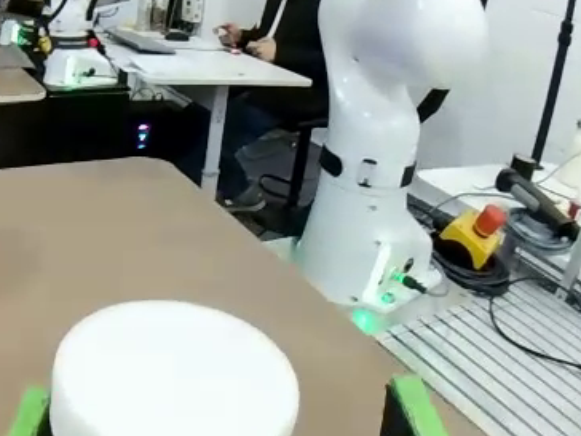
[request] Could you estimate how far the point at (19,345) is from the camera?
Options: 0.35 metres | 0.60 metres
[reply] 0.35 metres
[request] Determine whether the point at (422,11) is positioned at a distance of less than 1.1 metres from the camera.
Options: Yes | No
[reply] Yes
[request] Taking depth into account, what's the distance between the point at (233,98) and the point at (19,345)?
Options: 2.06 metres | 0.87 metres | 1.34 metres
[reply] 2.06 metres
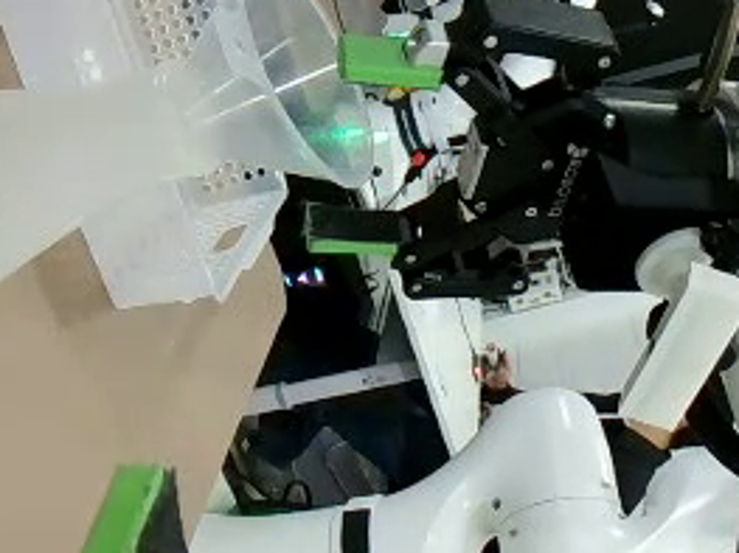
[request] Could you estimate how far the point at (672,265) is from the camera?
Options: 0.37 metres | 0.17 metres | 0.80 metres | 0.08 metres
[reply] 0.37 metres
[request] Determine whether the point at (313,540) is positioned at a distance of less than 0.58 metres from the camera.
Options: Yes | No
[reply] No
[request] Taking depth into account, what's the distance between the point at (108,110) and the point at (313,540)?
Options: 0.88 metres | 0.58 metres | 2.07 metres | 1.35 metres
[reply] 0.58 metres
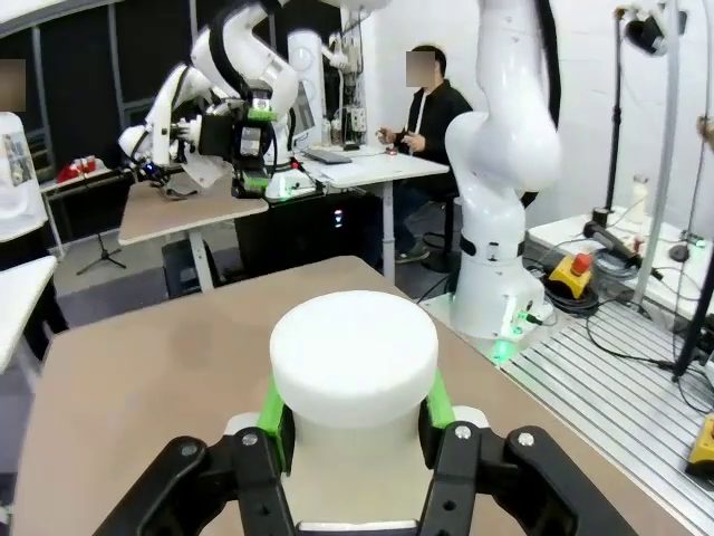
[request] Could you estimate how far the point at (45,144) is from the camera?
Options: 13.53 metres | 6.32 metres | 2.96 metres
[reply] 2.96 metres
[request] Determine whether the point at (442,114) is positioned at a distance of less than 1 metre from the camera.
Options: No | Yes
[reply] No
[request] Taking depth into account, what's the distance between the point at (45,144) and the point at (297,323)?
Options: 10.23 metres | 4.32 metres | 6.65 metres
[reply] 4.32 metres
